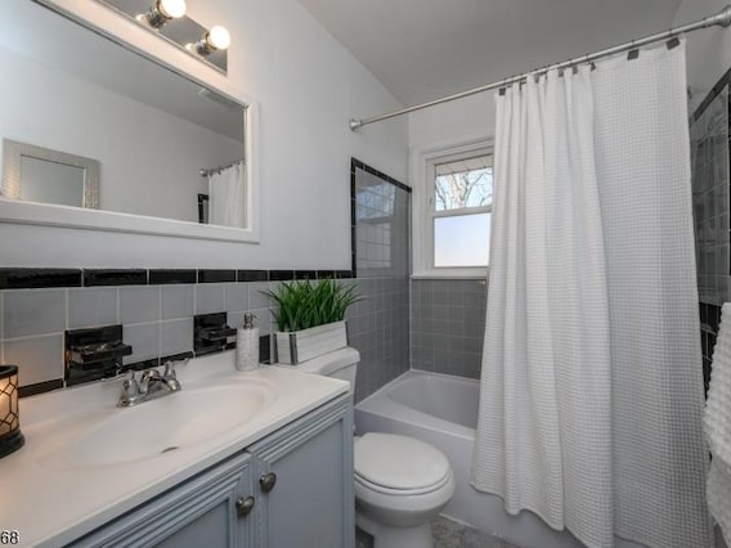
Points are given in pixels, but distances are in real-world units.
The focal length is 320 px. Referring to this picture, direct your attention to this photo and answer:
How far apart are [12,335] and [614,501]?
6.54 ft

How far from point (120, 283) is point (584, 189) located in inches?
63.9

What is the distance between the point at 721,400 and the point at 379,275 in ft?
5.25

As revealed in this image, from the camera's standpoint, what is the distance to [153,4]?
99 cm

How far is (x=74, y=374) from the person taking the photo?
825 millimetres

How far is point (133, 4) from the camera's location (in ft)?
3.14

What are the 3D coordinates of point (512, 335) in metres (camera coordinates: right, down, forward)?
(0.62, 0.26, 1.37)

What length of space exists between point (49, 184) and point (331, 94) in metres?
1.35

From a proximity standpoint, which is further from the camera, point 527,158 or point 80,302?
point 527,158

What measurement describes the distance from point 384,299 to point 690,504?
1579 mm

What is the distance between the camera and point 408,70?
81.3 inches

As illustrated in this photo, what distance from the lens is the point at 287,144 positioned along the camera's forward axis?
146 cm

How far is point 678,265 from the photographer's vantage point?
1.18 meters

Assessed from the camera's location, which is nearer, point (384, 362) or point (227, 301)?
point (227, 301)

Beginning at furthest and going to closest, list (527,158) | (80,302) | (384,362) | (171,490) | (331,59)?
1. (384,362)
2. (331,59)
3. (527,158)
4. (80,302)
5. (171,490)

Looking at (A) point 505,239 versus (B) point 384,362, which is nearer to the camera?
(A) point 505,239

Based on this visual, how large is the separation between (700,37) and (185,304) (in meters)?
2.32

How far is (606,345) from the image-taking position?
1.22m

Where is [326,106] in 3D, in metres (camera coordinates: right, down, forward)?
(-0.21, -0.89, 1.71)

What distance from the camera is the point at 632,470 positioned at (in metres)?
1.25

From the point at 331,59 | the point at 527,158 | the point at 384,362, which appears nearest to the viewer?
the point at 527,158

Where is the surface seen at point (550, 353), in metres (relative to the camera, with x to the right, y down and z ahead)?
(0.73, 0.31, 1.29)

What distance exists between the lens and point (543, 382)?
1.29 m
